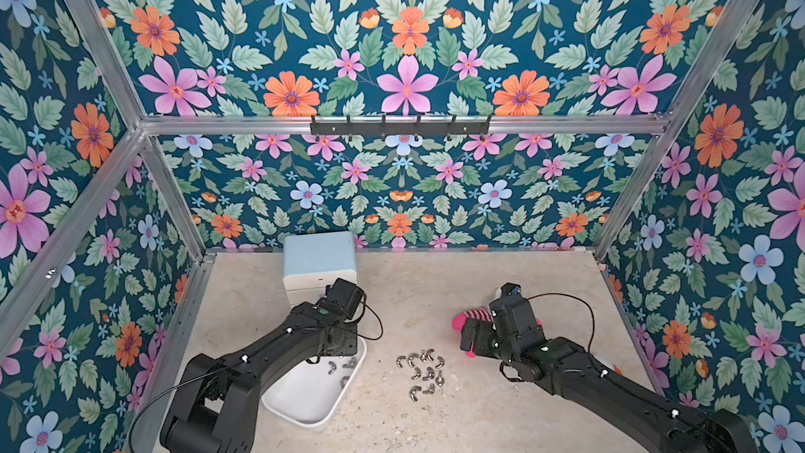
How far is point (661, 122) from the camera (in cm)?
93.7
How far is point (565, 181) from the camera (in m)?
1.090
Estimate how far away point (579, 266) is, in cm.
120.3
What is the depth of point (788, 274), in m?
0.712
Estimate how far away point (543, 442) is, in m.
0.881
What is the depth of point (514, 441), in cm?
88.7
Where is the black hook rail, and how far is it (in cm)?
(454, 126), 93.4 cm
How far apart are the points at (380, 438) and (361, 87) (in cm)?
74.8
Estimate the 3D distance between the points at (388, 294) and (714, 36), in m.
0.860
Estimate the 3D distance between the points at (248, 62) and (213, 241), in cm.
55.1
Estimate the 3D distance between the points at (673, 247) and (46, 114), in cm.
128.6
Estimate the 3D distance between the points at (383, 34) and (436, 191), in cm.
40.6
